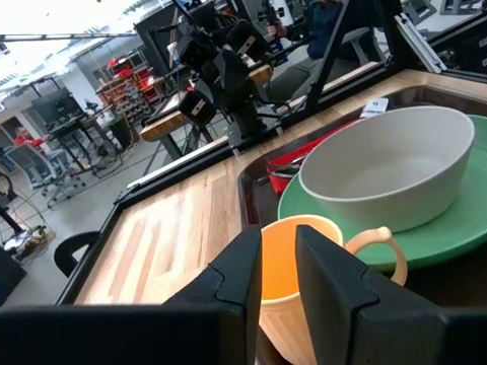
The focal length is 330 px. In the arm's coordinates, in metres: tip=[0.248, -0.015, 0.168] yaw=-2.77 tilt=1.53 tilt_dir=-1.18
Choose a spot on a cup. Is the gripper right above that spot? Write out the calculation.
Cup: at (283, 319)
Going straight down, the gripper lands: below the picture
Error right in the picture ≈ -0.036 m
Error up in the picture ≈ 0.064 m
Picture right, in the arm's axes = (cos(yaw), sin(yaw)) = (cos(-2.77), sin(-2.77)) = (-0.932, -0.363)
Picture up, in the arm's axes = (-sin(yaw), cos(yaw)) = (0.363, -0.932)
Move = error right * picture right + error up * picture up = -0.036 * (-0.932, -0.363) + 0.064 * (0.363, -0.932) = (0.057, -0.047) m
New position = tip + move = (0.248, -0.015) + (0.057, -0.047) = (0.305, -0.062) m
Distance to move = sqrt(0.057^2 + (-0.047)^2) = 0.074 m
Lined up (within 0.02 m)? 0.074 >= 0.02, so no
